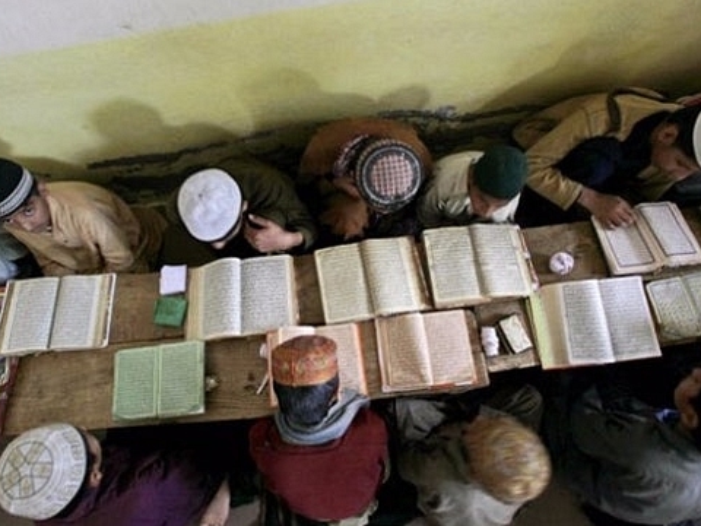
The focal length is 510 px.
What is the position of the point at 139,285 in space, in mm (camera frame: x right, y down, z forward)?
(-777, 84, 1874)

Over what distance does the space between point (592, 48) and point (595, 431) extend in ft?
5.00

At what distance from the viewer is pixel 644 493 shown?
5.47 ft

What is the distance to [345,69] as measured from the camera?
6.74 ft

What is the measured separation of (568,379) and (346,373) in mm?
964

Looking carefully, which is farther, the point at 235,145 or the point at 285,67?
the point at 235,145

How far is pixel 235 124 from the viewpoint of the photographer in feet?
7.53

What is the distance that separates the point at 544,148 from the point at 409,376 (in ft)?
3.64

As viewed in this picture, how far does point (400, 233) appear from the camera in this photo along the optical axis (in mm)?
2051

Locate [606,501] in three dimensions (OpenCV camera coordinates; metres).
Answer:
(0.90, 0.84, 1.82)

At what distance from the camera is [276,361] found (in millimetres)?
1397

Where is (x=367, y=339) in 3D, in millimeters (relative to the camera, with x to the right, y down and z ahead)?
(56, 259, 1742)

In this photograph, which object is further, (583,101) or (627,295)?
(583,101)

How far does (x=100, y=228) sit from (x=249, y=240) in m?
0.59

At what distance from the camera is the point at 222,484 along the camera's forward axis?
198cm

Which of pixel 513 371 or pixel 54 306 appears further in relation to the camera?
pixel 513 371

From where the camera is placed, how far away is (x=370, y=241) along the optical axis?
6.00 feet

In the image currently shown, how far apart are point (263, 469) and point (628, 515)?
4.10ft

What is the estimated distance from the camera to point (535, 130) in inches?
93.4

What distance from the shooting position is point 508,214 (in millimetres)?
1922

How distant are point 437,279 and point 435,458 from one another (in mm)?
593
